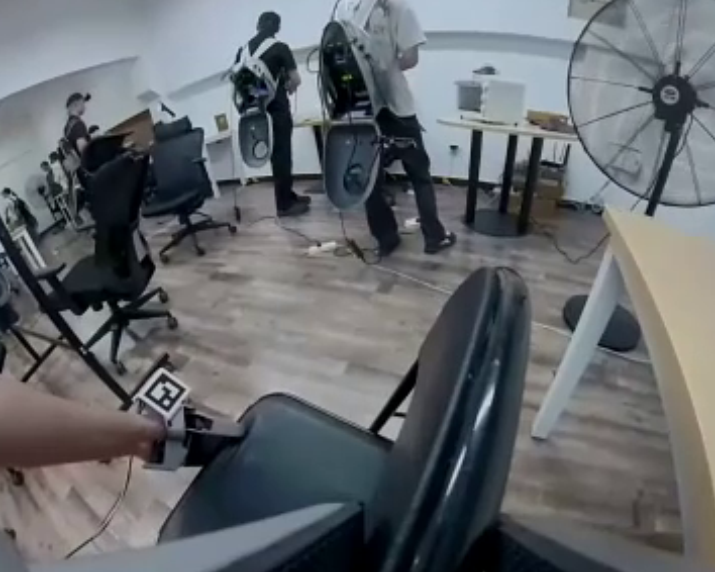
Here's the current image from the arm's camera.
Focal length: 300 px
**Question:** Which is at a greater distance from the camera, the point at column 162, row 342 or the point at column 522, row 233?
**Answer:** The point at column 522, row 233.

**Question:** Which is at a greater distance from the camera, the point at column 297, row 461 or the point at column 308, row 195?
**Answer:** The point at column 308, row 195.

**Question:** Which is at a greater distance from the camera, the point at column 245, row 195 or the point at column 178, row 205?
**Answer:** The point at column 245, row 195.

**Question:** What's the camera depth reading for the point at column 536, row 176? Round it. Don't use digits.
**Answer:** One hundred ninety-five centimetres.

**Question:** Roughly how far is the point at column 536, row 176 from the point at column 178, row 205 in the actual scene? Round it. Don't use digits.
**Answer:** Two hundred sixty-nine centimetres.

